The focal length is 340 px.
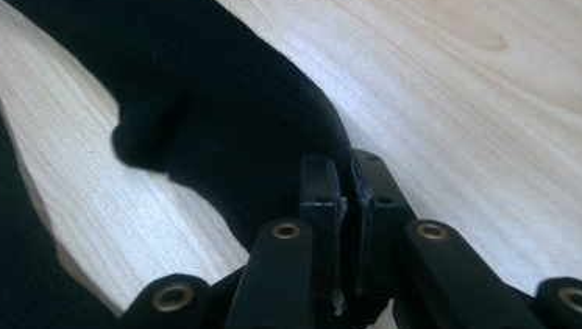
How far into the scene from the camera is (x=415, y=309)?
66 millimetres

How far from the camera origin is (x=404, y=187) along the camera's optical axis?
0.475 feet

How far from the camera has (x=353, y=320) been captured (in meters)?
0.10

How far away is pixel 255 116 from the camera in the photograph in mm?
134

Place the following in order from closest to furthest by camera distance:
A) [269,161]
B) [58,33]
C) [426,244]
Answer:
[426,244] < [269,161] < [58,33]

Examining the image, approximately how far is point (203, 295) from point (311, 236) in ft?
0.07

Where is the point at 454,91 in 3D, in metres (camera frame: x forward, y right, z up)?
(0.157, 0.078, 0.035)

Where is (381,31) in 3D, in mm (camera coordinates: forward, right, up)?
(170, 46, 67)

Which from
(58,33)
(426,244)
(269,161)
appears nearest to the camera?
(426,244)

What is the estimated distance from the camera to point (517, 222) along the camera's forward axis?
13.7cm

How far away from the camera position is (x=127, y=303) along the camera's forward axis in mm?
141

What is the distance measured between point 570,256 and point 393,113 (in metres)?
0.09

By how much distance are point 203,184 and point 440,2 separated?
150 millimetres

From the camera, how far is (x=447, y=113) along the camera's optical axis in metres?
0.15

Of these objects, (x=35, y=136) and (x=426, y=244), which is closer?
(x=426, y=244)

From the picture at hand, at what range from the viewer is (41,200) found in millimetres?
157

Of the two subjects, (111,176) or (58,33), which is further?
(58,33)

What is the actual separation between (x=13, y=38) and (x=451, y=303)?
236 millimetres

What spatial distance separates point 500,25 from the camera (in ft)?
0.54

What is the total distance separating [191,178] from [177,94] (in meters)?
0.04

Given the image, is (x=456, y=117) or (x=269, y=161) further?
(x=456, y=117)

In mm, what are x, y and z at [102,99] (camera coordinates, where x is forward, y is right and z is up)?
(170, -93, 32)

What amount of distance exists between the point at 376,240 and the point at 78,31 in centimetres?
18.0
